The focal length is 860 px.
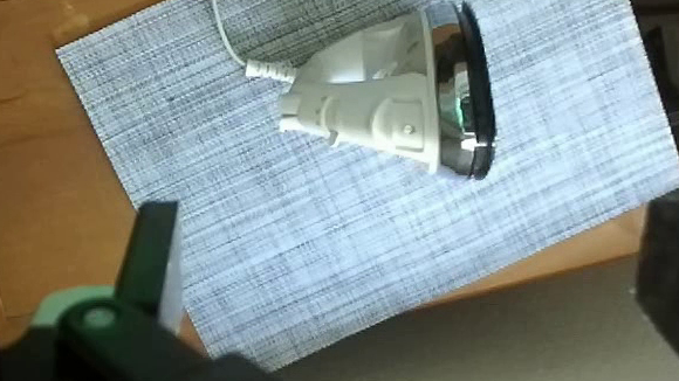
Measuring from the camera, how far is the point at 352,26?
0.688 meters

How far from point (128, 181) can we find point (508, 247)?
33.6 centimetres

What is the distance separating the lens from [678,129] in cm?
124.3

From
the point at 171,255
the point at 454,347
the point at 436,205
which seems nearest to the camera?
the point at 171,255

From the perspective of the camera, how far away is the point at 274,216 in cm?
72.4

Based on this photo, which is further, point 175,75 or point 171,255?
point 175,75

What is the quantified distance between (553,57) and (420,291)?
0.230 meters

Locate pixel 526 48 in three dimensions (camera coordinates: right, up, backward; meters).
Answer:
(0.153, 0.118, -0.722)

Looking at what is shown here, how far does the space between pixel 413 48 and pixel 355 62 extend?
4.35 inches

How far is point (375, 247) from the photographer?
0.751 metres

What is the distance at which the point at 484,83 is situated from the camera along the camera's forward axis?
478 millimetres

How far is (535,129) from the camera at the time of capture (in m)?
0.748

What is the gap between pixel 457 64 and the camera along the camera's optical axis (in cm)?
49.6

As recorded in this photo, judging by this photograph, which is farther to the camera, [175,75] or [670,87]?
[670,87]

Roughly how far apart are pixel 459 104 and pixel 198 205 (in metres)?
0.301

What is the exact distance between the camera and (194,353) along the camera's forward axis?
4.04 inches

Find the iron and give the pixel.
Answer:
(369, 108)

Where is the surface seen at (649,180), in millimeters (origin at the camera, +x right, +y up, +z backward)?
(268, 10, -785)
